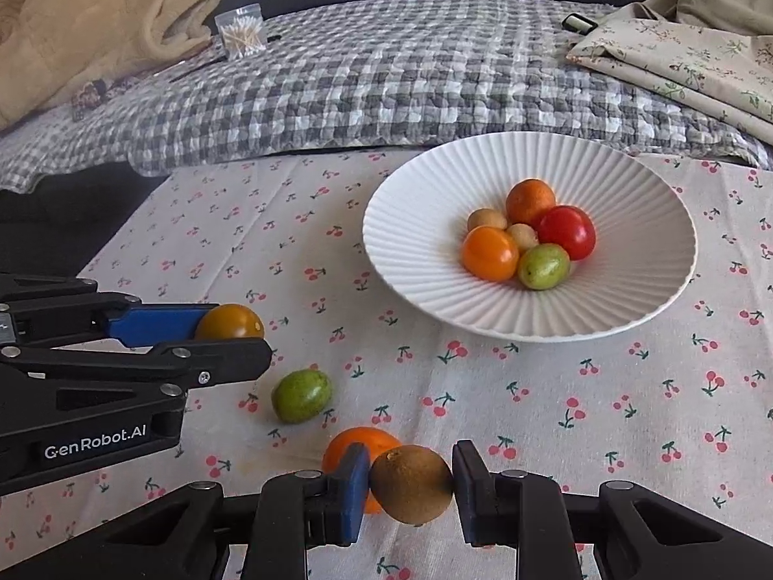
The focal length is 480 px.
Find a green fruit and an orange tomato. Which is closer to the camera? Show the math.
Green fruit: pixel (302, 393), depth ~ 25.7 cm
Orange tomato: pixel (489, 255), depth ~ 28.7 cm
Depths: 25.7 < 28.7
Answer: green fruit
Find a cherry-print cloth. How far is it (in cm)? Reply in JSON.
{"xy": [770, 402], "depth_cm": 22.1}
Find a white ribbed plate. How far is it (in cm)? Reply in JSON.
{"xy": [414, 226], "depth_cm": 32.1}
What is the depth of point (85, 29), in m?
0.764
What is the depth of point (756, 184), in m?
0.323
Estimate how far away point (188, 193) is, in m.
0.473
